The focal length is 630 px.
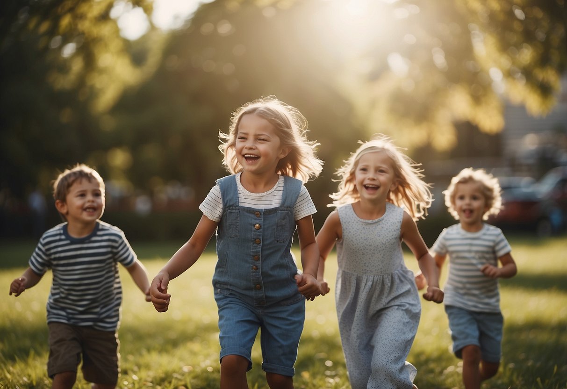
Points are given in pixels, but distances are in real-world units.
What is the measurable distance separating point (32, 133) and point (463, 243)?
75.1ft

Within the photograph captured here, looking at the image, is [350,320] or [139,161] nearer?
[350,320]

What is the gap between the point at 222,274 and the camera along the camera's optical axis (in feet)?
12.0

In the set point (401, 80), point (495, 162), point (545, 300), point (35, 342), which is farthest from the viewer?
point (495, 162)

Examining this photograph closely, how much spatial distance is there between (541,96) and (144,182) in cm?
2400

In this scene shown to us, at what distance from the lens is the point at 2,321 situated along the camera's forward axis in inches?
286

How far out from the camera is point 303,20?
11172 millimetres

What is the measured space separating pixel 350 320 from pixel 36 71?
73.2ft

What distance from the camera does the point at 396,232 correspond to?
3.98 m

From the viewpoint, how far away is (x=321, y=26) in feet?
36.1

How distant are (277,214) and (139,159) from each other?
24.5 meters

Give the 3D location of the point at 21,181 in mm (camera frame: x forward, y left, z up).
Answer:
(25406, 10540, 518)

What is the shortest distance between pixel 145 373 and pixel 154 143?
2128 cm

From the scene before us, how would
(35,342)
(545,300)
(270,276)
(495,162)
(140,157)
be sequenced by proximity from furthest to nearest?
(495,162) → (140,157) → (545,300) → (35,342) → (270,276)

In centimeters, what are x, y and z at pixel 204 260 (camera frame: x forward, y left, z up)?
(1591, 198, -167)

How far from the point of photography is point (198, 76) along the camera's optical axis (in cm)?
2303

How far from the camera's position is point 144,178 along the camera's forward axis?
29.6 meters

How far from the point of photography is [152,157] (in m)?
27.0

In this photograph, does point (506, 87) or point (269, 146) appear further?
point (506, 87)

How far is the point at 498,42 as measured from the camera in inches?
347

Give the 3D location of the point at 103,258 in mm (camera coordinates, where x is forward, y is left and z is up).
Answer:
(4156, 1188, -423)

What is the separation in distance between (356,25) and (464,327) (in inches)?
257

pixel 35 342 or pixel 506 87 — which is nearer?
pixel 35 342
